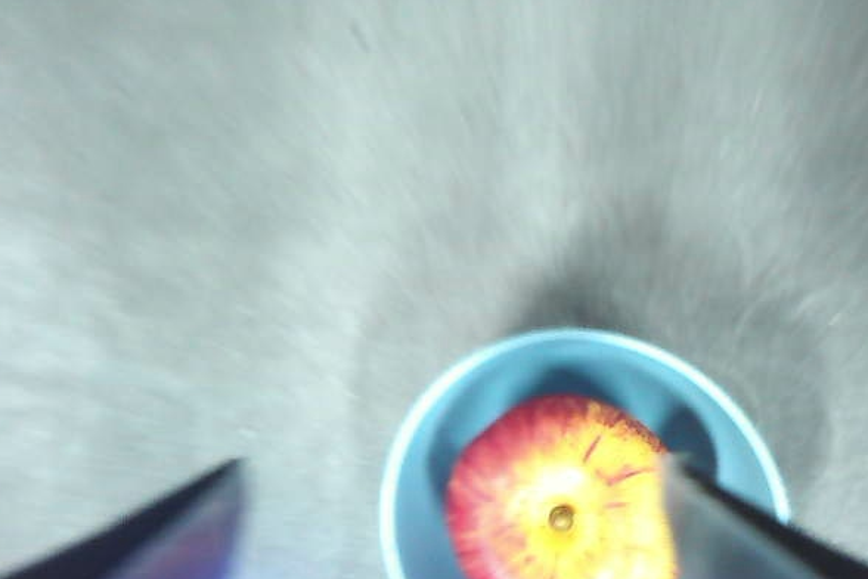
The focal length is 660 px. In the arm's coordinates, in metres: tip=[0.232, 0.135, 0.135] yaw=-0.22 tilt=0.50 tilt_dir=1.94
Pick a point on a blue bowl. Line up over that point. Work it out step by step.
Blue bowl: at (617, 369)
Spot straight below the gripper: (521, 443)
Gap right in the image ≈ 0.025 m
Gap up in the image ≈ 0.022 m
Image right, in the arm's axes = (cos(yaw), sin(yaw)) = (cos(-0.22), sin(-0.22)) = (0.976, -0.218)
Image up, in the arm's axes = (-sin(yaw), cos(yaw)) = (0.218, 0.976)
Move = gap right · image right + gap up · image up = 0.025 · (0.976, -0.218) + 0.022 · (0.218, 0.976) = (0.029, 0.016) m
New position = tip + move = (0.232, 0.135) + (0.029, 0.016) = (0.261, 0.151) m
Distance to move = √(0.029² + 0.016²) = 0.033 m
Lined up to begin with (within 0.02 m)? 0.033 ≥ 0.02, so no
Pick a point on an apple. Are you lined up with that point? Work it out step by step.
Apple: at (555, 510)
Spot straight below the gripper: (521, 443)
Gap right in the image ≈ 0.010 m
Gap up in the image ≈ -0.018 m
Image right, in the arm's axes = (cos(yaw), sin(yaw)) = (cos(-0.22), sin(-0.22)) = (0.976, -0.218)
Image up, in the arm's axes = (-sin(yaw), cos(yaw)) = (0.218, 0.976)
Move = gap right · image right + gap up · image up = 0.010 · (0.976, -0.218) + (-0.018) · (0.218, 0.976) = (0.006, -0.020) m
New position = tip + move = (0.232, 0.135) + (0.006, -0.020) = (0.238, 0.115) m
Distance to move = √(0.006² + (-0.020)²) = 0.021 m
Lined up (within 0.02 m)? 0.021 ≥ 0.02, so no
